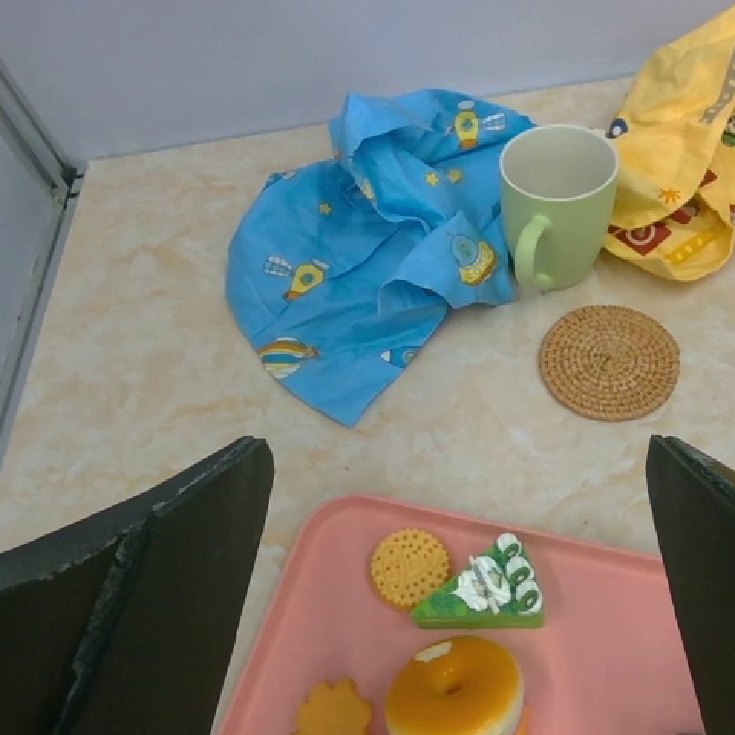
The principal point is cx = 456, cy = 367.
### What is the camera-relative position of the orange donut, in mm, with the axes x right, y down, z forward?
(0, 156, 321)

